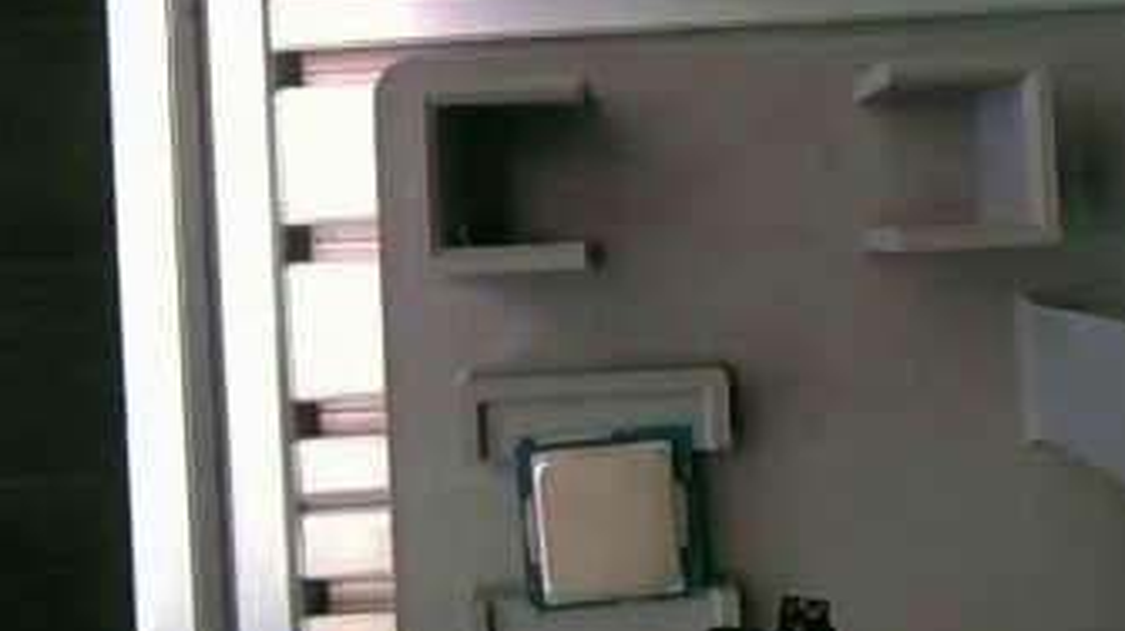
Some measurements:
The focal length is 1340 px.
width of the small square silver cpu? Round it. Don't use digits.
three centimetres
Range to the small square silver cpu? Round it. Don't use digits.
twenty-eight centimetres
